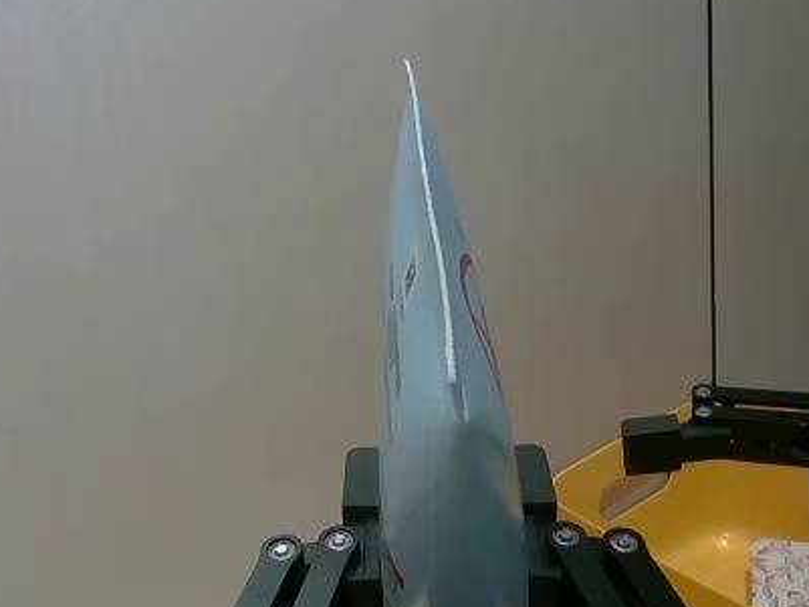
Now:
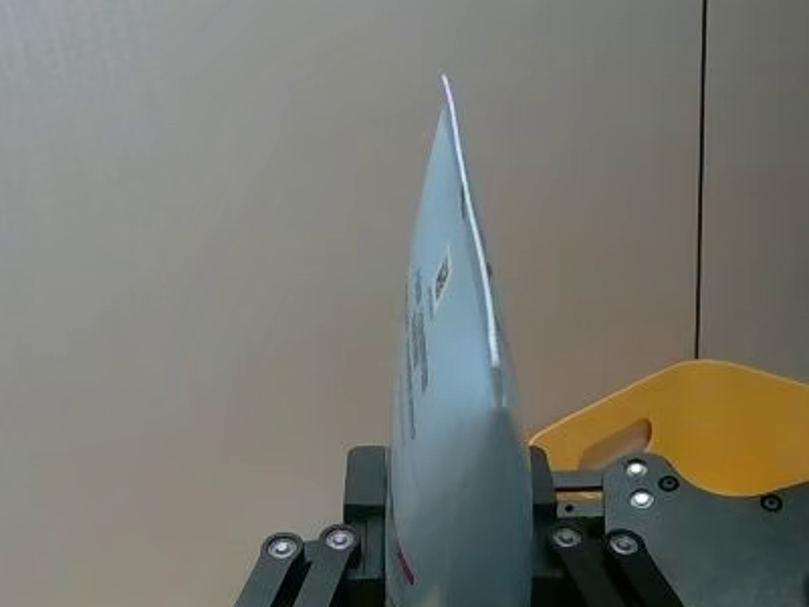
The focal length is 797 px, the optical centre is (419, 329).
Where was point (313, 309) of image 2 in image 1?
[339, 356]
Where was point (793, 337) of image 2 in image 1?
out of view
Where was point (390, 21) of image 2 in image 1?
[408, 79]
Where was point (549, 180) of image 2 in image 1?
[564, 224]
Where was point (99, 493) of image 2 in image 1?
[136, 540]
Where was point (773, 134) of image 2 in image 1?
[782, 170]
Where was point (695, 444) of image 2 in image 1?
[714, 477]
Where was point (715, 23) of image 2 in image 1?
[721, 66]
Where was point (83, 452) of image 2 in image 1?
[121, 501]
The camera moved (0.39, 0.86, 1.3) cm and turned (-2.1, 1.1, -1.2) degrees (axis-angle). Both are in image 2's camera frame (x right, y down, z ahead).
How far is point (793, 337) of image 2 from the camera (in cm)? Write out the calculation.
Same point in image 1: out of view, so can't triangulate
Depth ≈ 69.2 cm
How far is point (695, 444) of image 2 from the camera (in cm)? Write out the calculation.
Same point in image 1: (714, 477)
Lens distortion: small
Corrected for the turn = (714, 477) rotated by (2.1, -1.1, 1.2) degrees = (692, 452)
Shift in y = 452 − 444 = 8 px, too small to triangulate
Depth ≈ 61.6 cm
